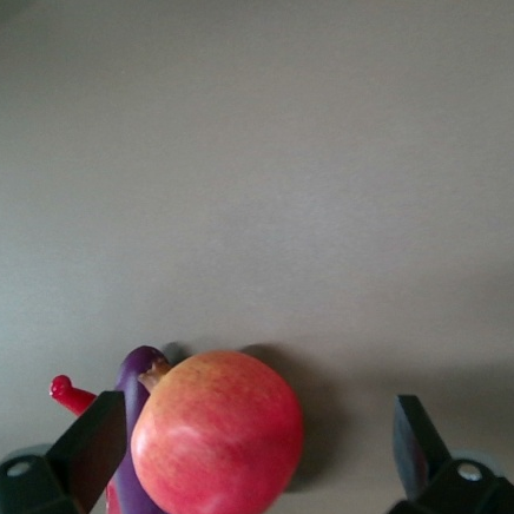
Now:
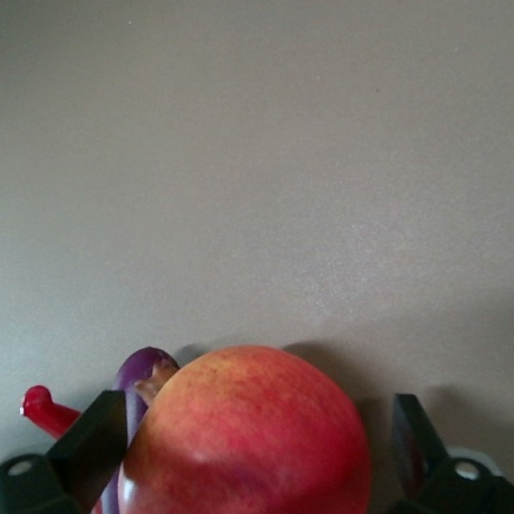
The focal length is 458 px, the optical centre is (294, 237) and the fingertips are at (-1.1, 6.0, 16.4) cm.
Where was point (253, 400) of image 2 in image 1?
[224, 392]
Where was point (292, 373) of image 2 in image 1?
[251, 373]
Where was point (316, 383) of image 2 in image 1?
[267, 379]
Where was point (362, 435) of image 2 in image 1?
[297, 412]
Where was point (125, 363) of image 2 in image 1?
[126, 359]
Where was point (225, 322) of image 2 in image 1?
[203, 324]
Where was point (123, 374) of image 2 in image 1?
[125, 367]
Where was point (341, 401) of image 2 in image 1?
[283, 391]
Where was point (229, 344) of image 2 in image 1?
[208, 347]
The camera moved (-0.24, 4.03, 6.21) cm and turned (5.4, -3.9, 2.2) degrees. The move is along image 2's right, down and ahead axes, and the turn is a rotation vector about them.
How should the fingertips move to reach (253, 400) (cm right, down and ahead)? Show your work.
In image 1: (224, 392)
Lens distortion: small
With the camera's turn undone = (224, 392) rotated by (-5.4, 3.9, -2.2) degrees = (261, 443)
Parallax in y = 443 - 400 = 43 px
Pixels from centre = 443 - 237 = 206 px
Depth = (focal length · move down - pixels from centre · move ahead) / parallax = (458 · 4.03 - 206 · 6.21) / 43 = (1845.74 - 1279.26) / 43 = 566.48 / 43 = 13.2 cm
Right of the camera = (x - centre x) · depth / focal length = (253 - 294) · 13.2 / 458 = -1.2 cm
Down from the camera = (y - centre y) · depth / focal length = (400 - 237) · 13.2 / 458 = 4.7 cm
Offset = (right, down, depth) - fingertips = (-1.2, 4.7, 13.2) - (-1.1, 6.0, 16.4) = (-0.1, -1.3, -3.2) cm
Between the fingers? maybe
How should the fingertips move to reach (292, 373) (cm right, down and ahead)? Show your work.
In image 1: (251, 373)
Lens distortion: small
With the camera's turn undone = (251, 373) rotated by (-5.4, 3.9, -2.2) degrees = (288, 422)
Parallax in y = 422 - 373 = 49 px
Pixels from centre = 422 - 237 = 185 px
Depth = (focal length · move down - pixels from centre · move ahead) / parallax = (458 · 4.03 - 185 · 6.21) / 49 = (1845.74 - 1148.85) / 49 = 696.89 / 49 = 14.2 cm
Right of the camera = (x - centre x) · depth / focal length = (292 - 294) · 14.2 / 458 = -0.1 cm
Down from the camera = (y - centre y) · depth / focal length = (373 - 237) · 14.2 / 458 = 4.2 cm
Offset = (right, down, depth) - fingertips = (-0.1, 4.2, 14.2) - (-1.1, 6.0, 16.4) = (1.0, -1.8, -2.2) cm
Between the fingers? no
